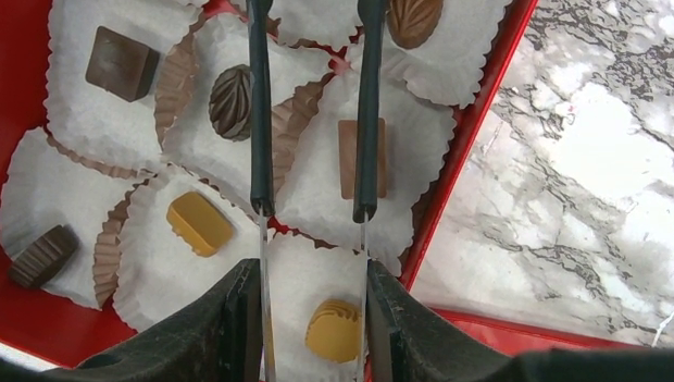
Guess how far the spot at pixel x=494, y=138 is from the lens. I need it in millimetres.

226

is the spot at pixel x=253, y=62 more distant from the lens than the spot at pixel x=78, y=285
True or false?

False

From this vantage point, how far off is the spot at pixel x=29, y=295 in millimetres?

239

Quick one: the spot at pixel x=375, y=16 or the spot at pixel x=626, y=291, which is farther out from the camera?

spot at pixel x=626, y=291

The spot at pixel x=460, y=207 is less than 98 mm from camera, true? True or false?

False

